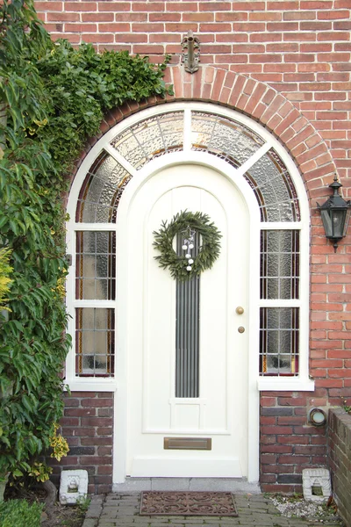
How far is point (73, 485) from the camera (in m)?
4.059
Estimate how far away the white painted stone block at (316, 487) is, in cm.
408.2
